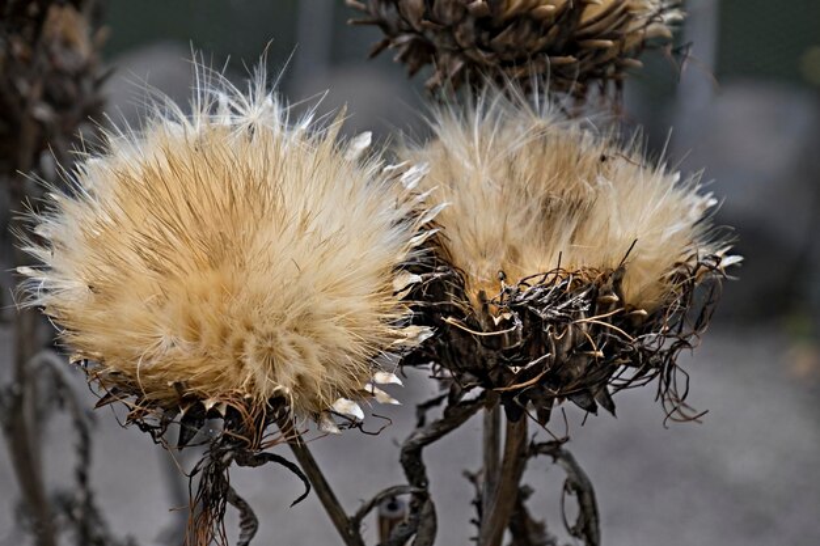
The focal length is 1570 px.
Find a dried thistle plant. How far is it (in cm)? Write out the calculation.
Position in the image: (232, 275)
Opposite edges: (24, 236), (425, 330)
Apparent size = sqrt((425 - 24)**2 + (330 - 236)**2) = 412 px
Actual size ~ 11.0 cm
Depth = focal length * actual size / apparent size = 1570 * 11.0 / 412 = 41.9 cm
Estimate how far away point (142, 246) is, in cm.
41.6
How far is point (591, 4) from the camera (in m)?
0.481
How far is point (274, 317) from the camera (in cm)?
41.1
